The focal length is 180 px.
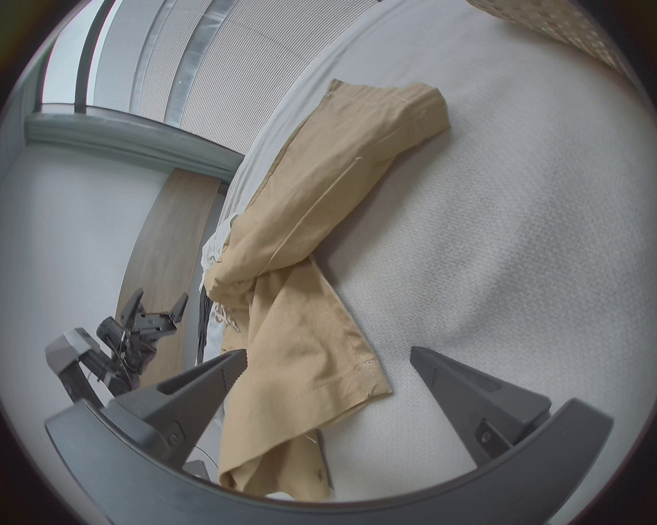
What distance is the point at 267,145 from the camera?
17.40 inches

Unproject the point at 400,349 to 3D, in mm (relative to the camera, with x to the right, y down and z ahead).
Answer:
(34, 40, 75)

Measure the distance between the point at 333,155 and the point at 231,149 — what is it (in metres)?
1.426

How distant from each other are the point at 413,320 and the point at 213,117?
4.776 feet

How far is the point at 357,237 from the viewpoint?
112 millimetres

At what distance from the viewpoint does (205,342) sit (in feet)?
1.358

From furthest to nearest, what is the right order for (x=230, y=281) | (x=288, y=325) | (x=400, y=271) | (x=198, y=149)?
1. (x=198, y=149)
2. (x=230, y=281)
3. (x=288, y=325)
4. (x=400, y=271)

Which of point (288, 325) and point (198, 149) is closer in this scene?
point (288, 325)

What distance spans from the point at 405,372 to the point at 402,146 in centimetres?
11.4

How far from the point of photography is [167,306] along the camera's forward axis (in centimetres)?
71.2

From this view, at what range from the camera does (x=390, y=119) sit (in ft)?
0.230

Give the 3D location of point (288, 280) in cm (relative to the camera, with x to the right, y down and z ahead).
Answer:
(-3.1, 1.3, 13.8)

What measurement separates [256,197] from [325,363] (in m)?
0.351

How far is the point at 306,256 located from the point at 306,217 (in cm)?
3.1

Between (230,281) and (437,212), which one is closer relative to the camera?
(437,212)

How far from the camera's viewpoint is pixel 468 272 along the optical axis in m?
0.059

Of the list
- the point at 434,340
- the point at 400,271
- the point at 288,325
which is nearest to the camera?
the point at 434,340

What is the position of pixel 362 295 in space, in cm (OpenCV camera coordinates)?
(2.0, 1.9, 10.0)

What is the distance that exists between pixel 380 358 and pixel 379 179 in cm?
10.0

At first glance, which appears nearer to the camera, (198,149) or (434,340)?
(434,340)

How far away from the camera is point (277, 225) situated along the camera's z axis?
4.28 inches

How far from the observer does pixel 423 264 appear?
0.076 m

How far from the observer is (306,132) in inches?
8.86
